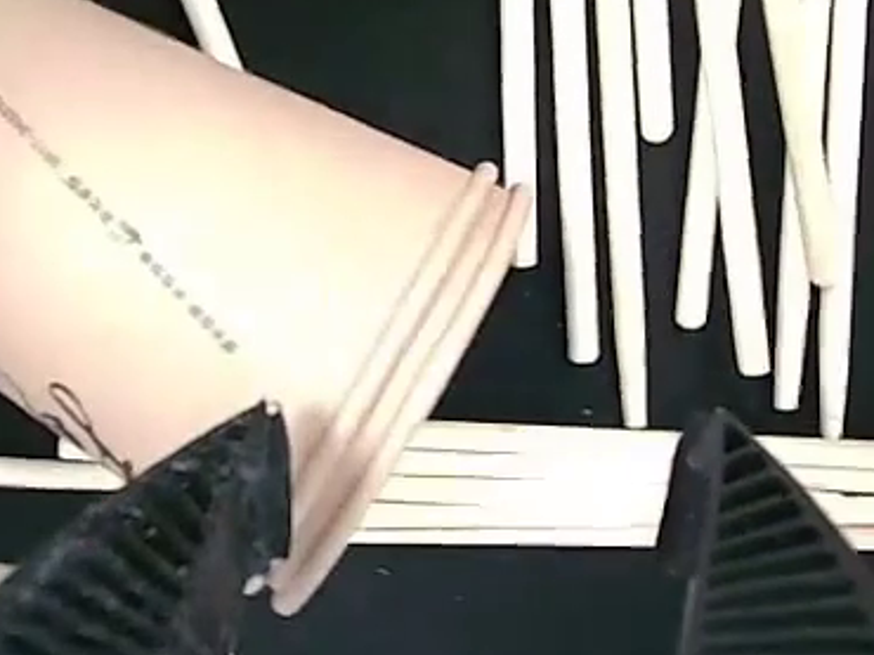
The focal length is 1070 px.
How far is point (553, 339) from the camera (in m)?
0.21
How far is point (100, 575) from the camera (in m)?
0.10
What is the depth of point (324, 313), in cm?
14.5
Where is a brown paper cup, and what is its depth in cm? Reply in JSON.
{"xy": [142, 237], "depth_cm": 14.9}
